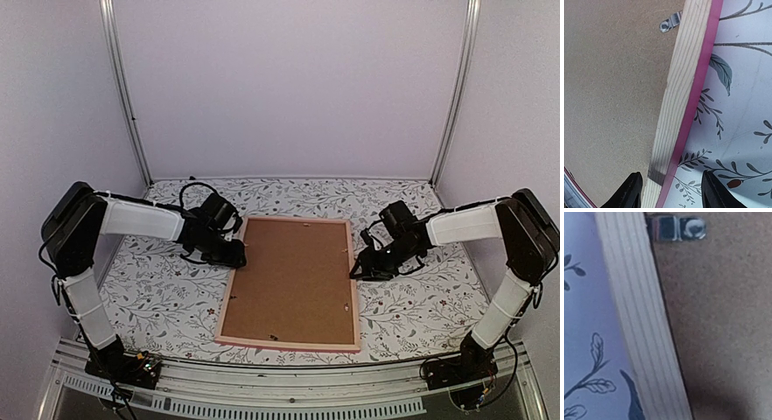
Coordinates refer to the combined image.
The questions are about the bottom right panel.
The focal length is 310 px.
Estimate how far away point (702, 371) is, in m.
0.105
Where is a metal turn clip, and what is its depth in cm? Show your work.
Location: (677, 227)
Edge pixels: (648, 228), (706, 228)
Size in the image = 706 - 648 = 58 px
Real size: about 1.9 cm
Distance = focal length * real size / size in the image = 310 * 1.9 / 58 = 10.2 cm
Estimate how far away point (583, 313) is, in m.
0.102
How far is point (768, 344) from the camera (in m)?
0.110
